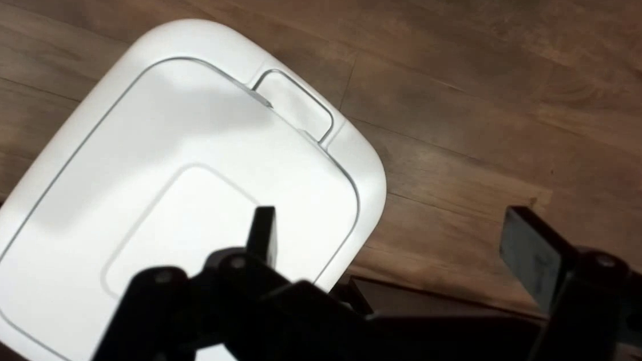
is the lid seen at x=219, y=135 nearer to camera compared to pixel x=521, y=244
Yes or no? no
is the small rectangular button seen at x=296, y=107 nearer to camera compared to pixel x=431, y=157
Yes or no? yes
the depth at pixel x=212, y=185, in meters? 0.416 m
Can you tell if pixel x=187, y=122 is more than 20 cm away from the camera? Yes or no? yes
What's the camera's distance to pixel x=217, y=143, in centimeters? 41.0 cm
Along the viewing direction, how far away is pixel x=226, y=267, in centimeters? 11.2 cm
